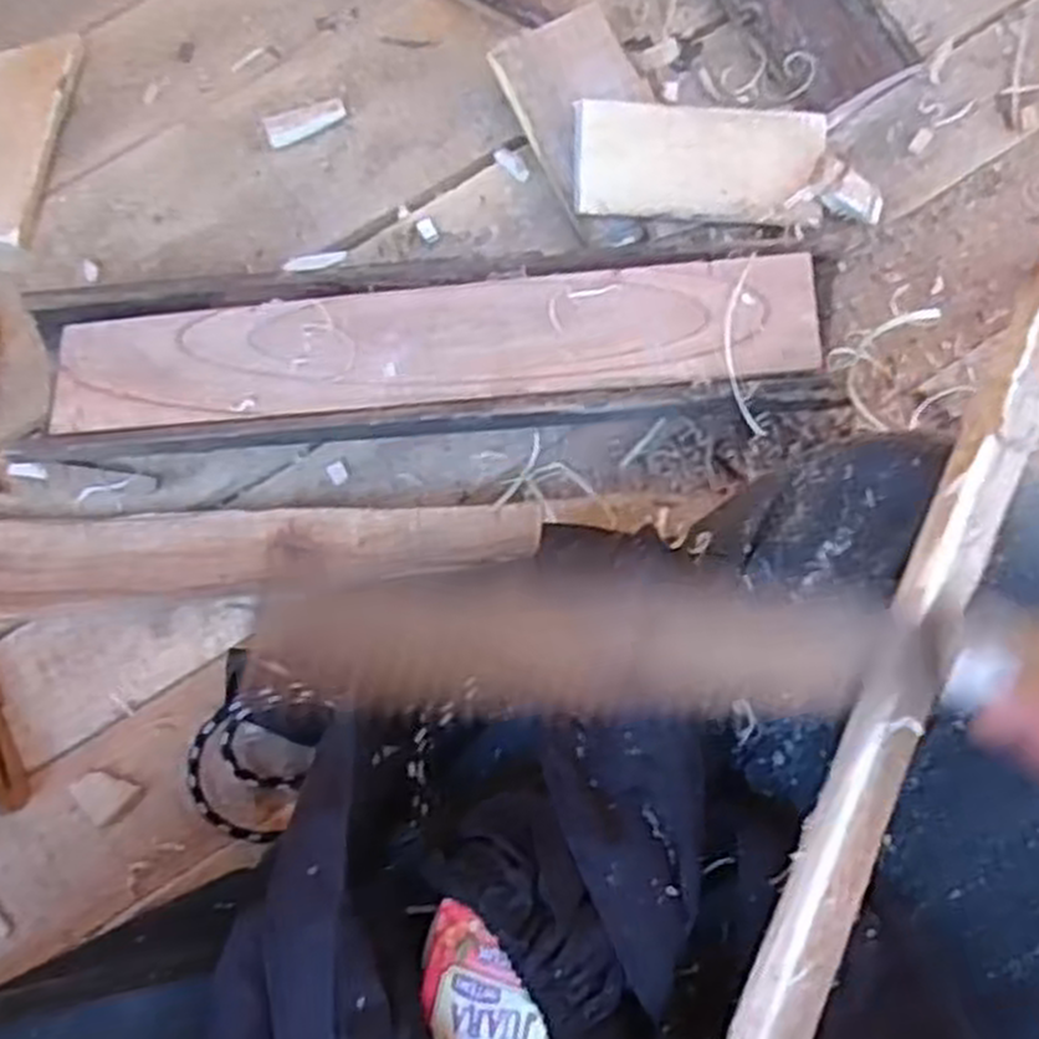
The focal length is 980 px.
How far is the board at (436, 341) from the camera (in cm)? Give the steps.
Edges: (57, 380), (816, 312)
True size ≈ 37.9 cm
Apparent size = √((816 - 57)² + (380 - 312)²) = 762 px
Depth = focal length · true size / apparent size = 980 · 37.9 / 762 = 48.7 cm
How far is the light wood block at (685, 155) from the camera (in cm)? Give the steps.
Edges: (573, 156), (816, 171)
True size ≈ 13.5 cm
Apparent size = √((816 - 573)² + (171 - 156)²) = 243 px
Depth = focal length · true size / apparent size = 980 · 13.5 / 243 = 54.4 cm
